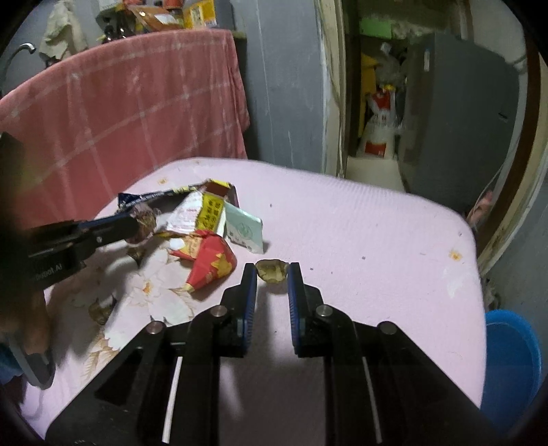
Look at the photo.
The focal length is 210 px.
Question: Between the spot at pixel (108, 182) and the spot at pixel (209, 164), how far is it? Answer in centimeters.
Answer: Roughly 17.3 centimeters in a straight line.

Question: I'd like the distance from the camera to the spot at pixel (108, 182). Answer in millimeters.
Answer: Its depth is about 256 millimeters.

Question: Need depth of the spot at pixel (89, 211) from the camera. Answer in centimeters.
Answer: Somewhere near 23.7 centimeters.

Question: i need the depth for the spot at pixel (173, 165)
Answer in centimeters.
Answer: Close to 29.6 centimeters.

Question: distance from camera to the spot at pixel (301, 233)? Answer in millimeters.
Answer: It's 175 millimeters away.

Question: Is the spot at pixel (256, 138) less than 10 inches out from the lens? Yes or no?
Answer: no

